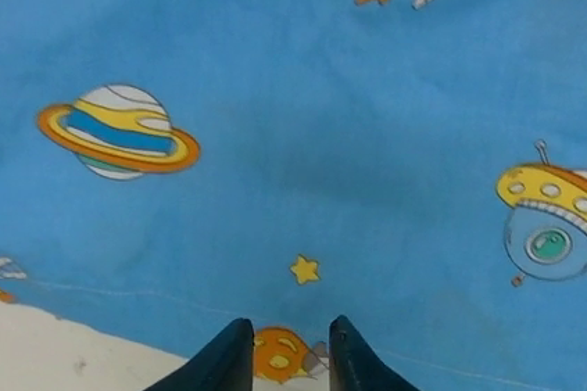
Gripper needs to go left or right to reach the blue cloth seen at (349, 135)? right
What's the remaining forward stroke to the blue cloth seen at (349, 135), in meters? 0.074
